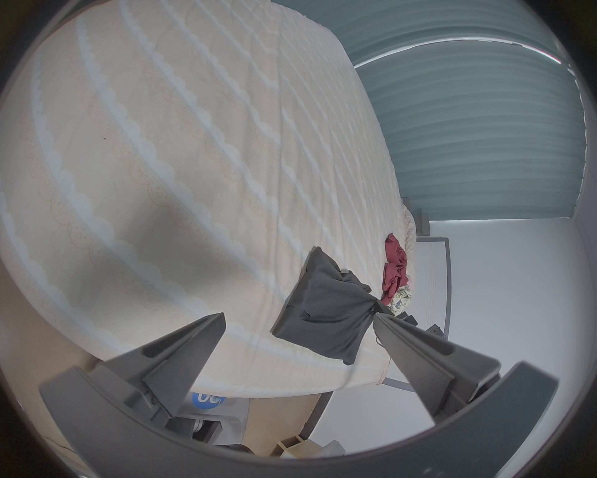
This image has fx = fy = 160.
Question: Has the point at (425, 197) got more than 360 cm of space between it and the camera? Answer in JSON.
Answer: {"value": false}

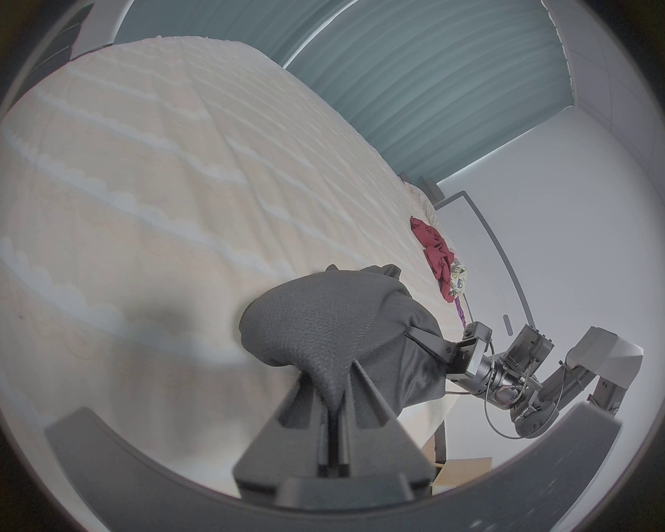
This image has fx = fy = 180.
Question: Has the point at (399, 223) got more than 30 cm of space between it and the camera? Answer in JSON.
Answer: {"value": true}

